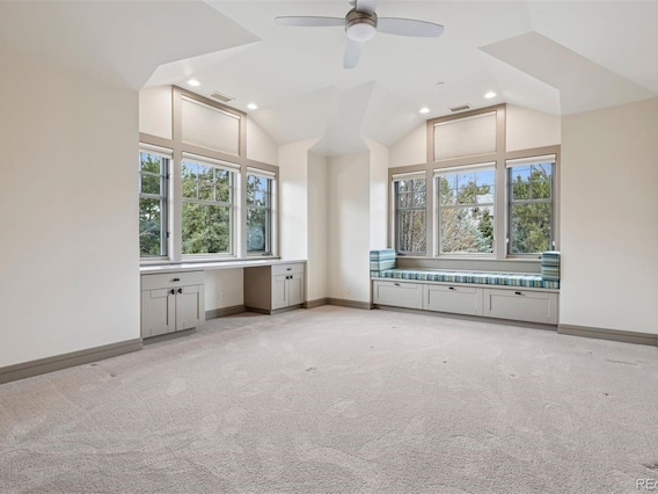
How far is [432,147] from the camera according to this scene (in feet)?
20.4

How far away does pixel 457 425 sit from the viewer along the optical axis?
2.28 meters

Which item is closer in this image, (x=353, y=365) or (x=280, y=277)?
(x=353, y=365)

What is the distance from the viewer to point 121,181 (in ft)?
12.4

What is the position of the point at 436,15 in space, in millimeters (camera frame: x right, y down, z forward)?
(988, -2124, 3376)

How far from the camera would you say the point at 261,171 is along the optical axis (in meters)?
6.26

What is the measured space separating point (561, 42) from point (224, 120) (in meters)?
4.40

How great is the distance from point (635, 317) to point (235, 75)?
5458mm

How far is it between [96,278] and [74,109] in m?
1.56

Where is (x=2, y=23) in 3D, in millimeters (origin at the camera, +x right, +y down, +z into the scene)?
(-2460, -1686, 2883)

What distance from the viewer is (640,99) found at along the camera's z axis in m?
3.92

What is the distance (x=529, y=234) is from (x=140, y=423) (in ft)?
17.4

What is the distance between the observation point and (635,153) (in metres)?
3.98

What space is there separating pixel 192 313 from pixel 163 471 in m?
2.86

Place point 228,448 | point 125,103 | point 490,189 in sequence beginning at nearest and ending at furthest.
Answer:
1. point 228,448
2. point 125,103
3. point 490,189

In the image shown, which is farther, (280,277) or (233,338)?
(280,277)

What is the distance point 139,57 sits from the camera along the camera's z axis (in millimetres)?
3569

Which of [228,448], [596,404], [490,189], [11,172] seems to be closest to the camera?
[228,448]

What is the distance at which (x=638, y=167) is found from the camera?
3.96 m

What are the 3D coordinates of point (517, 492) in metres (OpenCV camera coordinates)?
(0.85, 1.11, 1.65)

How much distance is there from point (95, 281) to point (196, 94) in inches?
116

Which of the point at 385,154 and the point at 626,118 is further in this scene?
the point at 385,154

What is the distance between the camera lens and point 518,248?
550 cm
